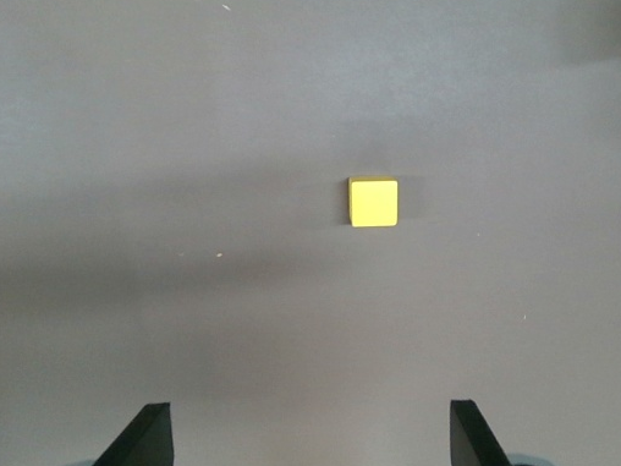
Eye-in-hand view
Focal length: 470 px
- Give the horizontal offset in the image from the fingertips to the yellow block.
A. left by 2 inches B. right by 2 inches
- B.
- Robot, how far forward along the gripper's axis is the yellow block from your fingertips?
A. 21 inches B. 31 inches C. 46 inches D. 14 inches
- D.
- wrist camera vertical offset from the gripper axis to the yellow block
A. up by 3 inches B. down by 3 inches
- A.
